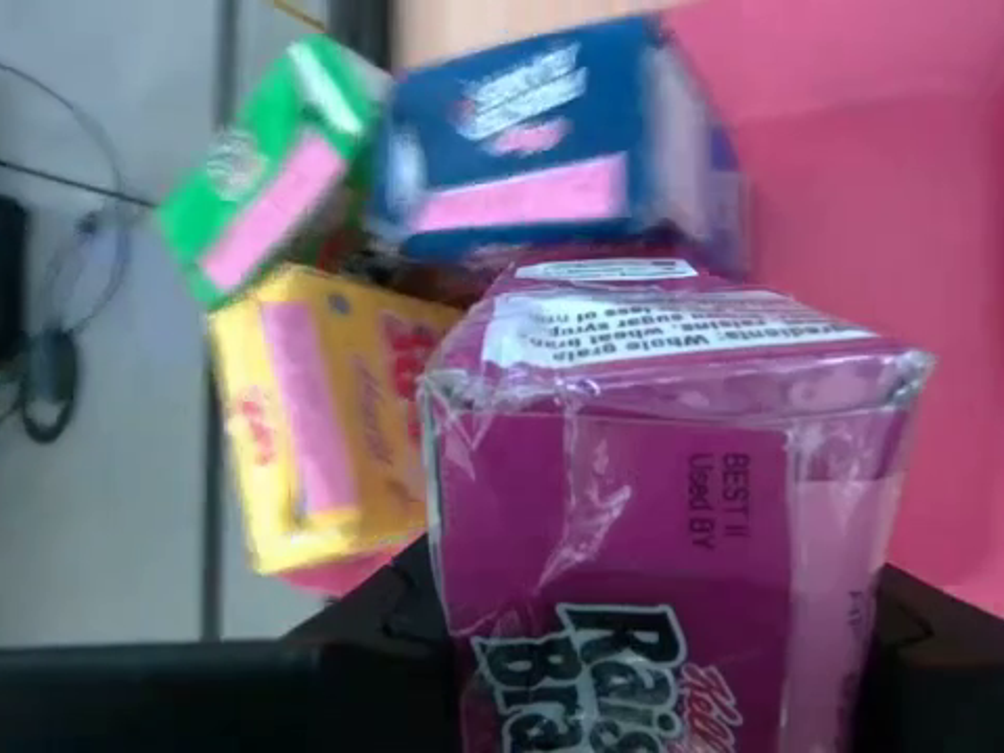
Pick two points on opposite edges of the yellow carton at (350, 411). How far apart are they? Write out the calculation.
Actual span ≈ 7.4 cm
Edge pixels: (326, 275), (375, 549)
Apparent span = √((375 - 326)² + (549 - 275)²) = 278 px
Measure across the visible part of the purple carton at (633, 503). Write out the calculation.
Actual span ≈ 3.9 cm
Edge pixels: (431, 503), (894, 503)
Apparent span = 894 - 431 = 463 px
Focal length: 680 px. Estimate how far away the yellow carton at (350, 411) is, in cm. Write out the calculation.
Depth = focal length · actual span / apparent span = 680 · 7.4 / 278 = 18.1 cm
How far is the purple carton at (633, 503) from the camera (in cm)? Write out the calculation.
Depth = focal length · actual span / apparent span = 680 · 3.9 / 463 = 5.7 cm
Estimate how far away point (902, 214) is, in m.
0.225
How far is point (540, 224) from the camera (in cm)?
14.7
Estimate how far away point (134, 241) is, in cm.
176.7
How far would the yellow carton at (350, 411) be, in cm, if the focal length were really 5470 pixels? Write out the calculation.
Depth = focal length · actual span / apparent span = 5470 · 7.4 / 278 = 145.6 cm
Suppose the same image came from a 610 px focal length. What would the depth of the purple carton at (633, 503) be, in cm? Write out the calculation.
Depth = focal length · actual span / apparent span = 610 · 3.9 / 463 = 5.1 cm
